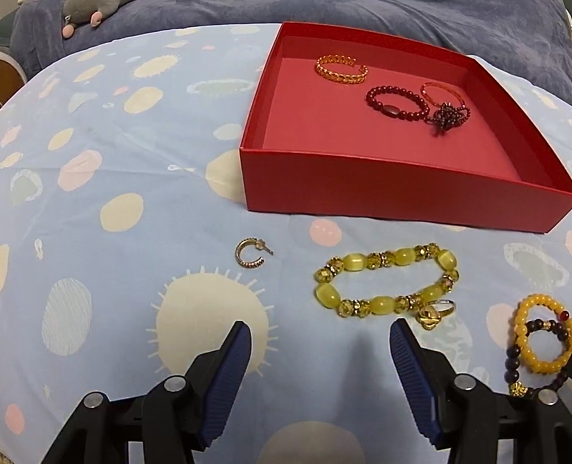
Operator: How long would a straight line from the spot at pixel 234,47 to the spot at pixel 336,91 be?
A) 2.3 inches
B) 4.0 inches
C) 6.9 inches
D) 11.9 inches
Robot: C
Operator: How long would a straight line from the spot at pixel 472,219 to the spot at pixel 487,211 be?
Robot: 0.5 inches
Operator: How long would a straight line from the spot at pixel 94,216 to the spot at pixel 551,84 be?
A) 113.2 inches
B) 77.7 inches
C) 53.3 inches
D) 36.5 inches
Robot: C
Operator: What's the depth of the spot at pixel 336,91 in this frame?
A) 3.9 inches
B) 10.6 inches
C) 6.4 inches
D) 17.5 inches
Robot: B
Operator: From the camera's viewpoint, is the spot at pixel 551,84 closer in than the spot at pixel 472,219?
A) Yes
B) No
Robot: B
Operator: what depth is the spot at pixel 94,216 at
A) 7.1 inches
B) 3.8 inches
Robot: A
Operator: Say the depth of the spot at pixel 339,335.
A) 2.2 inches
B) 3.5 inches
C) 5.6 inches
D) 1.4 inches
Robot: C
